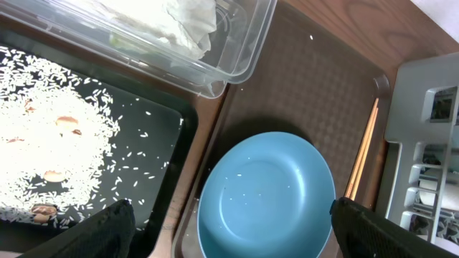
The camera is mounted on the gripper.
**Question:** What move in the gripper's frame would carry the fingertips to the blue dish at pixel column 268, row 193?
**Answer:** 55 millimeters right; 161 millimeters down; 193 millimeters forward

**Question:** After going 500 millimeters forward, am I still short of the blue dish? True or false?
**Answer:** false

